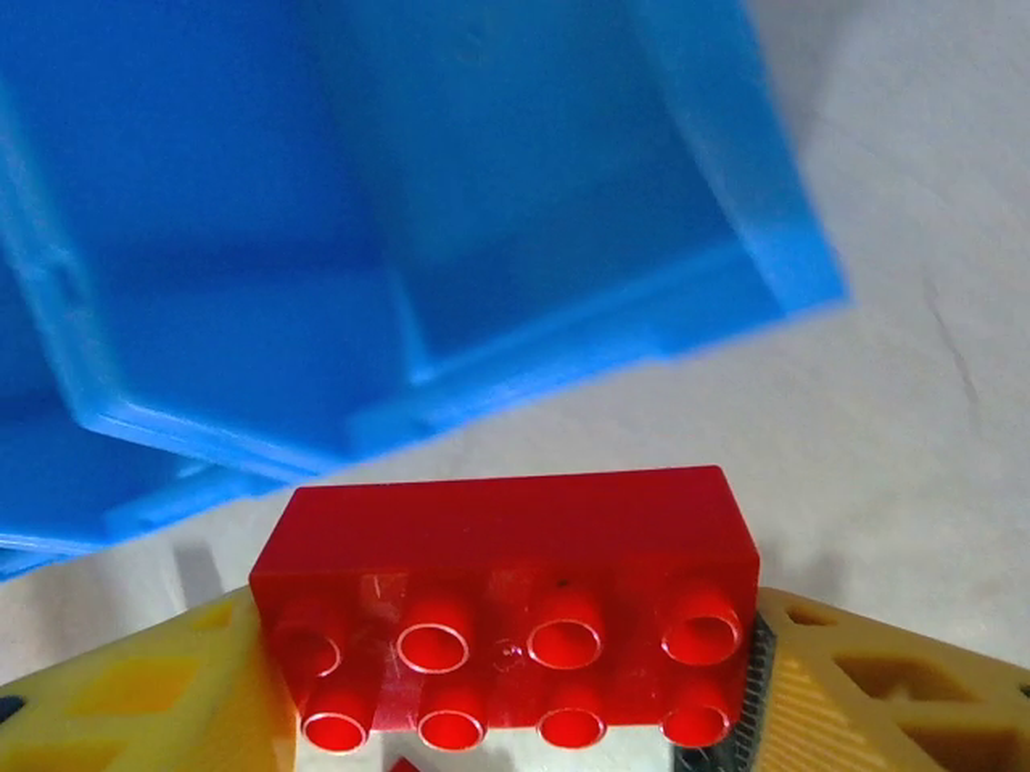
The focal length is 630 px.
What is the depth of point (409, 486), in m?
0.09
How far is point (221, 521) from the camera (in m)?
0.32
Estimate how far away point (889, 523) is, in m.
0.18
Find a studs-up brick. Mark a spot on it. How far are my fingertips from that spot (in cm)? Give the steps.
Where the fingertips would meet: at (517, 626), depth ≈ 9.3 cm
Studs-up brick: at (570, 607), depth ≈ 7.3 cm
Forward = object depth − fingertip depth = 7.3 − 9.3 = -2.0 cm
Right of the fingertips ≈ 0.6 cm
Down from the fingertips ≈ -1.0 cm
Straight-line distance = √(forward² + right² + down²) = √((-2.0)² + 0.6² + (-1.0)²) = 2.3 cm
